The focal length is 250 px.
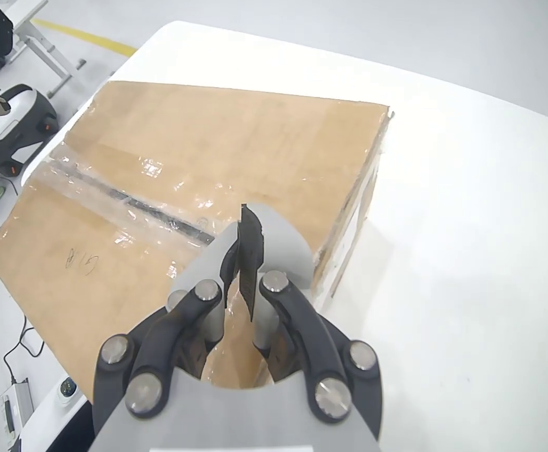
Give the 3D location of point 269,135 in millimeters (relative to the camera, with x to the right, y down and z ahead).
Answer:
(-5, -63, 175)

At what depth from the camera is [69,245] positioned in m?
0.185

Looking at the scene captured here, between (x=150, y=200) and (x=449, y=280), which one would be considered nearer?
(x=150, y=200)

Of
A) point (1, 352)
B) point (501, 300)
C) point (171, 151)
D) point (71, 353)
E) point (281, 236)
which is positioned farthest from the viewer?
point (1, 352)

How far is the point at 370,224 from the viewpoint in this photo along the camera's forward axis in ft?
0.985

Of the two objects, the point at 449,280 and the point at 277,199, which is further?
the point at 449,280

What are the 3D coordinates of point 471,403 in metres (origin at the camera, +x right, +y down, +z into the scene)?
(0.172, 0.154, 0.221)

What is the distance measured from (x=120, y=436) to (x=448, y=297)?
0.291 m

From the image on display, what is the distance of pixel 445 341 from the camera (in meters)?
0.243

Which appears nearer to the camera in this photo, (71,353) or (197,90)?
(71,353)

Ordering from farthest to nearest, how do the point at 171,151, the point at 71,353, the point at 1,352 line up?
1. the point at 1,352
2. the point at 171,151
3. the point at 71,353

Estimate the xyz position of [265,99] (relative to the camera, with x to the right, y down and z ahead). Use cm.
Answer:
(-0.8, -9.5, 18.9)

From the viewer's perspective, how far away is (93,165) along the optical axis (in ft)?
0.704

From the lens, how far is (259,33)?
153.8cm

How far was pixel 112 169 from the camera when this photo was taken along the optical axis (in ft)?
0.674

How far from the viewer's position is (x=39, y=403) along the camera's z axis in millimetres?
907

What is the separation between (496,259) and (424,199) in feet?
0.294

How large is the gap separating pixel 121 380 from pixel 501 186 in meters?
0.371

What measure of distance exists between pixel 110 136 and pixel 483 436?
1.419ft

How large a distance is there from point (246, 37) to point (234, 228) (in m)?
0.550

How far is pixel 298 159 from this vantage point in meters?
0.161

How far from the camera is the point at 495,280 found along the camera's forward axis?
252 millimetres

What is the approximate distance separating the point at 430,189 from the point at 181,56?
57.8 cm
